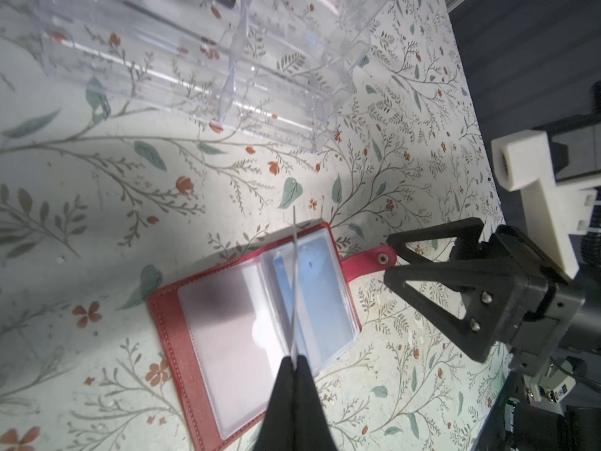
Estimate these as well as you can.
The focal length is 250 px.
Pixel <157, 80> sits 17.0 cm from the camera.
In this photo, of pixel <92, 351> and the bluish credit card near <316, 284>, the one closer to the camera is pixel <92, 351>.
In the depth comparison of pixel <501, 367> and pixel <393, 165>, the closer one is pixel <393, 165>.
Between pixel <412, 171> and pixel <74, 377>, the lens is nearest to pixel <74, 377>.
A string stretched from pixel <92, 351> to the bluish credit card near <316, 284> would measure 14.5 cm.
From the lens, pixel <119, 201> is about 14.7 cm away.
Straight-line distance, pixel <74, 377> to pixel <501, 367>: 56.2 cm.
